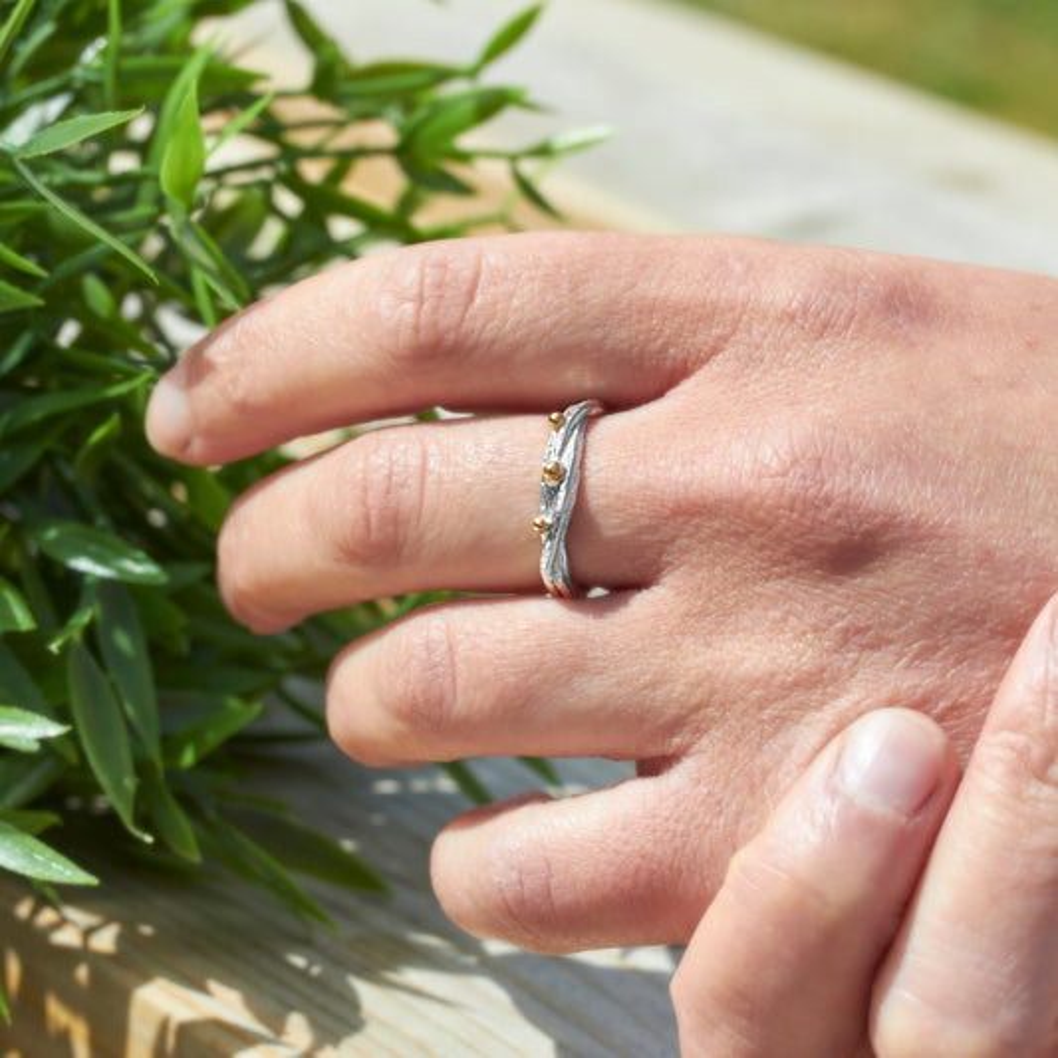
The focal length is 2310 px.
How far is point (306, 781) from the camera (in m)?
0.32
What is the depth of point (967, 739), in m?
0.25
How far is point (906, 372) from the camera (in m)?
0.26
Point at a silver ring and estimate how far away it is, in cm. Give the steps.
Pixel: (560, 495)
Edges: (550, 592), (570, 405)
Apparent size = √((570 − 550)² + (592 − 405)²) = 188 px
Real size ≈ 2.1 cm
Depth = focal length × real size / apparent size = 2310 × 2.1 / 188 = 25.8 cm
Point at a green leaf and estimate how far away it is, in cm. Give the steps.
Pixel: (102, 733)
Edges: (74, 644), (137, 836)
Apparent size = √((137 − 74)² + (836 − 644)²) = 202 px
Real size ≈ 2.3 cm
Depth = focal length × real size / apparent size = 2310 × 2.3 / 202 = 26.3 cm
